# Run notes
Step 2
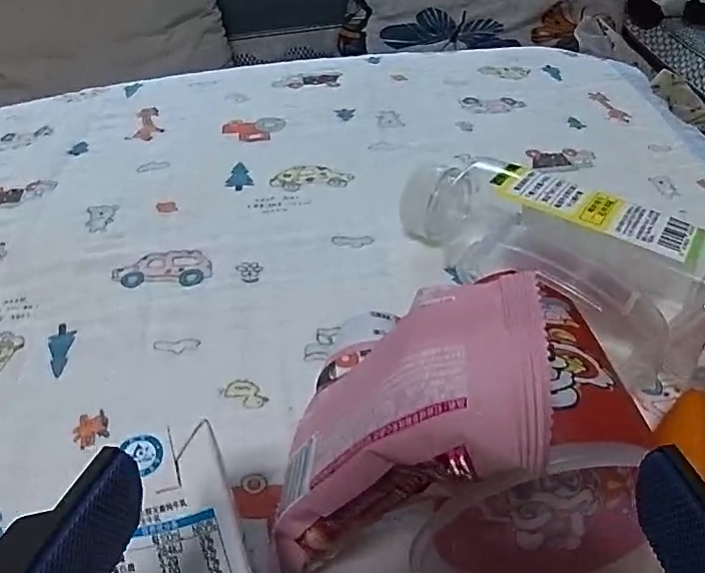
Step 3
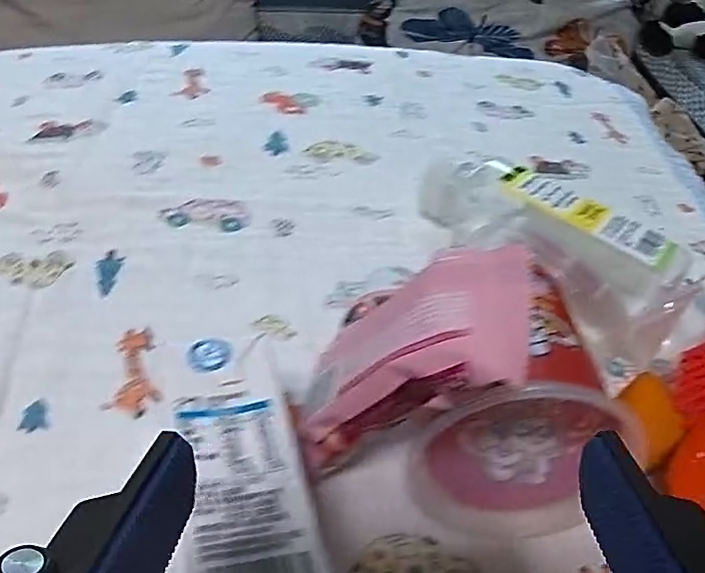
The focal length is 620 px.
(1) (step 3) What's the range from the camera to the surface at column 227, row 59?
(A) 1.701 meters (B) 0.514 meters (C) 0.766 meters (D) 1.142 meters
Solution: B
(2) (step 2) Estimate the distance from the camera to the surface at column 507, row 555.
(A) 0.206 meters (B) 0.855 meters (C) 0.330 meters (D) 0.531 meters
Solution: A
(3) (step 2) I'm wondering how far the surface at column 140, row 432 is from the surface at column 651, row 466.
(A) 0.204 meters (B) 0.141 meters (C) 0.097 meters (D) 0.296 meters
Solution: A
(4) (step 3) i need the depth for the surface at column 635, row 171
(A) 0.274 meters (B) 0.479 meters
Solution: B
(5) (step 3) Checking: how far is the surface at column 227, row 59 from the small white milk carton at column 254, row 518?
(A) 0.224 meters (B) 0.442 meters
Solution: B
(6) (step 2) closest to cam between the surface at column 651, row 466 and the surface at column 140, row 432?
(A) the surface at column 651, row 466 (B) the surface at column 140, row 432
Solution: A
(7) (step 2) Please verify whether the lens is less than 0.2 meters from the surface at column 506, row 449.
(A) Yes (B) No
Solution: A
